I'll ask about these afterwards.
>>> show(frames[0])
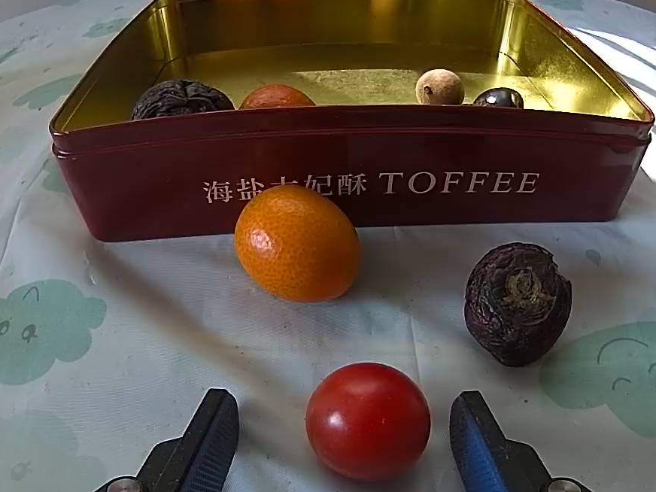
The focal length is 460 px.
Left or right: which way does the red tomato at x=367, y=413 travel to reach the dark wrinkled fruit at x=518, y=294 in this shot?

right

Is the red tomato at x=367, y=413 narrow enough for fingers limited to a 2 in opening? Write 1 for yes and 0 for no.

1

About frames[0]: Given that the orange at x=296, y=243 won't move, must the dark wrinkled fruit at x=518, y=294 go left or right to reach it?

left

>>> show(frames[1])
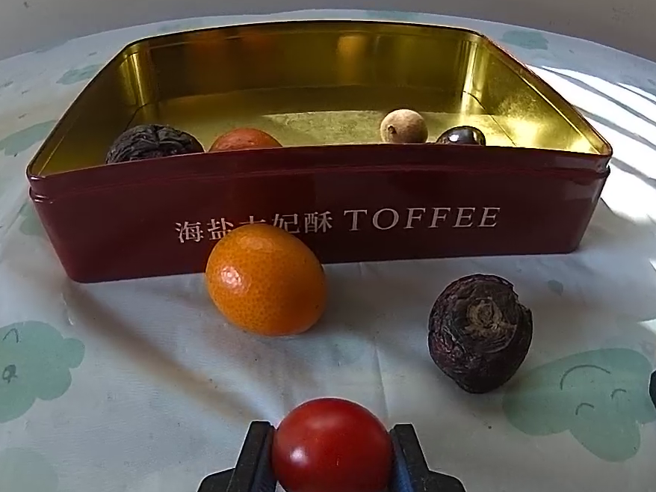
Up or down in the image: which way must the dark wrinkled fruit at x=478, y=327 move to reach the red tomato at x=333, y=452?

down

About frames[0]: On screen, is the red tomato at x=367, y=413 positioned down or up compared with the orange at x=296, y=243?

down

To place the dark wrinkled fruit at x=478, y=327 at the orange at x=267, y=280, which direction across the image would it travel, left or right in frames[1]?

left

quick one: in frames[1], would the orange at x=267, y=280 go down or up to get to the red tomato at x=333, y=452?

down

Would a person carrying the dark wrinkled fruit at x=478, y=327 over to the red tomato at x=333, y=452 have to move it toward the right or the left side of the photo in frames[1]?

left

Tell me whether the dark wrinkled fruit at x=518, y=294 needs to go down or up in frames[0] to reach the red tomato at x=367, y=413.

down

